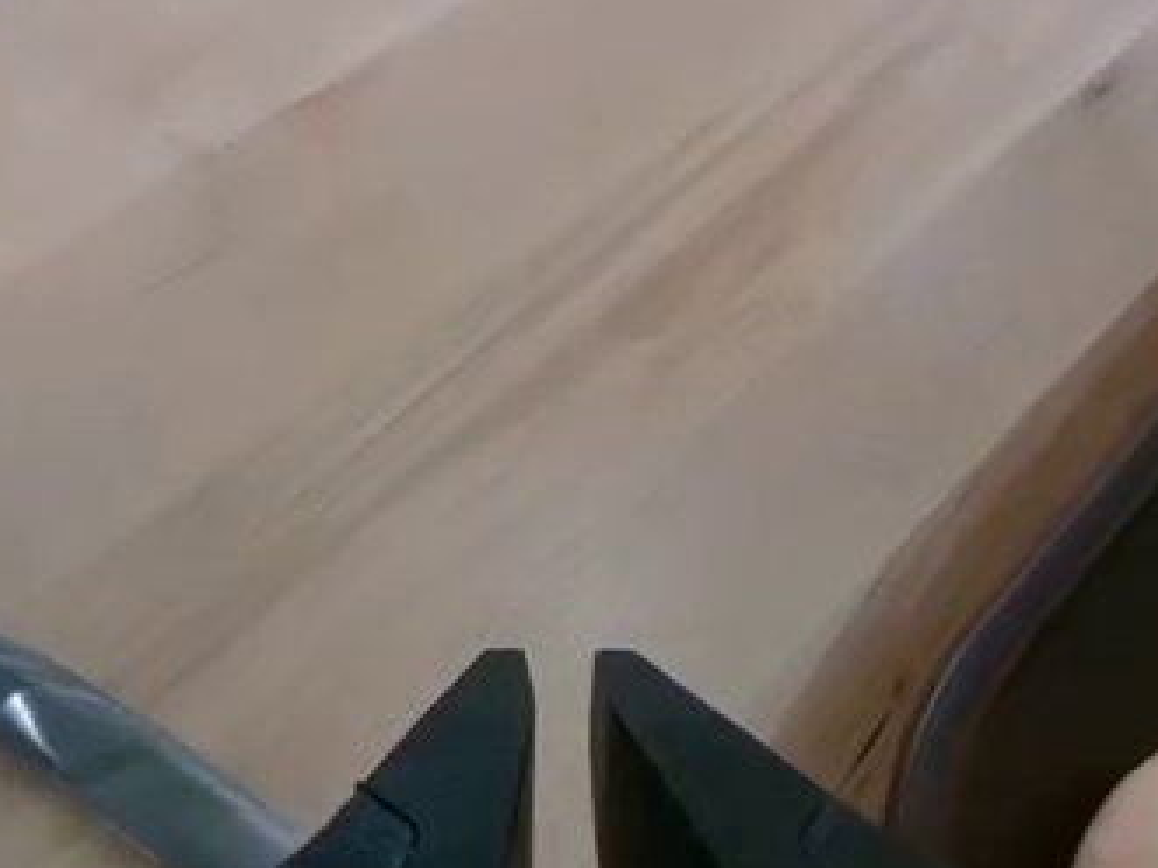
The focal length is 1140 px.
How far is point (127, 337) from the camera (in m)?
0.186
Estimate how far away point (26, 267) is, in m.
0.184
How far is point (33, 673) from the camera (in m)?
0.168
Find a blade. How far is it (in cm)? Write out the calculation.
Location: (131, 771)
Opposite edges: (46, 768), (101, 691)
Span in the image = sqrt((101 - 46)^2 + (768 - 691)^2) = 95 px
Physical span ≈ 1.3 cm
Distance from the camera = focal length * physical span / span in the image = 1140 * 1.3 / 95 = 15.6 cm
